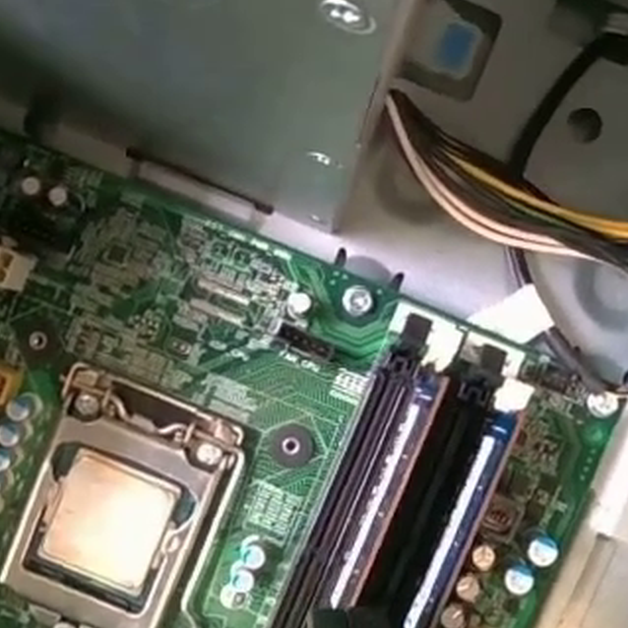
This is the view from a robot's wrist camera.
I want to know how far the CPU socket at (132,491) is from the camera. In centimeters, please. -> 21.0 cm
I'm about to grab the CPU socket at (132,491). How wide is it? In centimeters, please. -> 5.1 cm
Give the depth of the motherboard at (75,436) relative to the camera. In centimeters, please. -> 21.0 cm
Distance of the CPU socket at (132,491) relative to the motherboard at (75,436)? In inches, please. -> 0.8 in
